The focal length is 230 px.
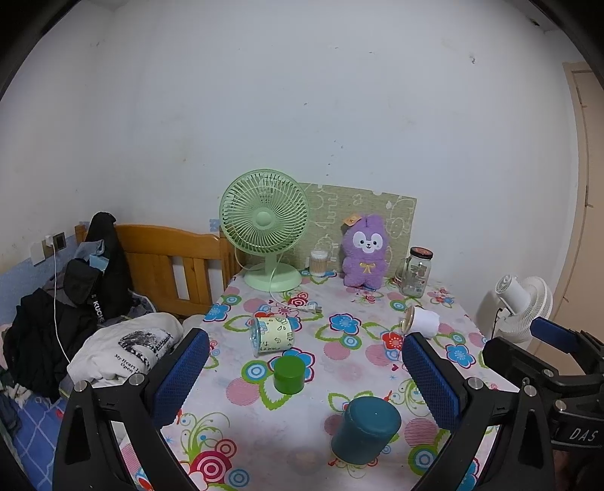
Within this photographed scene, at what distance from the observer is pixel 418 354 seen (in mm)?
91

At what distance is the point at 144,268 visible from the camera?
80.1 centimetres

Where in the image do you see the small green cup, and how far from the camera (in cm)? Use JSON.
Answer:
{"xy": [289, 374], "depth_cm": 32.2}

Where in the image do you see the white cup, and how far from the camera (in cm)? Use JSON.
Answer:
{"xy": [421, 320], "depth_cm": 44.8}

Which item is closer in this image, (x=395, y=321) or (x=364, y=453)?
(x=364, y=453)

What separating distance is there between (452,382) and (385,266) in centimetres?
65.3

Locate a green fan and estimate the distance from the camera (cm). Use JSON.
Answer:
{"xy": [266, 226], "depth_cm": 52.7}

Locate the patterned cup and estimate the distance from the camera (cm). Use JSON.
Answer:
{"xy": [272, 335], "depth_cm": 39.3}

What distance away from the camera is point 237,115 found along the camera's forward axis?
612 mm

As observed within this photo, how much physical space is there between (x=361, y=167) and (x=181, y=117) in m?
0.645

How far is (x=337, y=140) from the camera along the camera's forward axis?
2.079 feet

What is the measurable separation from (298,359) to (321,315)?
20.5 centimetres

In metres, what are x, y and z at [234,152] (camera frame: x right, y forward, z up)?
(-0.222, 0.660, 0.357)

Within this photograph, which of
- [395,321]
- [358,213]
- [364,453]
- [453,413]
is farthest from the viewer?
[358,213]

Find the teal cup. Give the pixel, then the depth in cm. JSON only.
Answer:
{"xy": [365, 430], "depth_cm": 18.2}

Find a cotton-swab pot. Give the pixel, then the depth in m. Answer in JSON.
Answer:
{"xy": [319, 262], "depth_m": 0.735}

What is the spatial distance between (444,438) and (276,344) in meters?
0.338

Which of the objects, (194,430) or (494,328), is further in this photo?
(494,328)

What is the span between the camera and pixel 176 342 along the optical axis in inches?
23.67

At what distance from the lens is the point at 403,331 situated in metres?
0.489

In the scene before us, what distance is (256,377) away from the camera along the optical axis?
359 millimetres

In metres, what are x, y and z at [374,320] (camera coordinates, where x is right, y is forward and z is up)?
(0.172, 0.538, -0.139)

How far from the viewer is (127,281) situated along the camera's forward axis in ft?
2.530
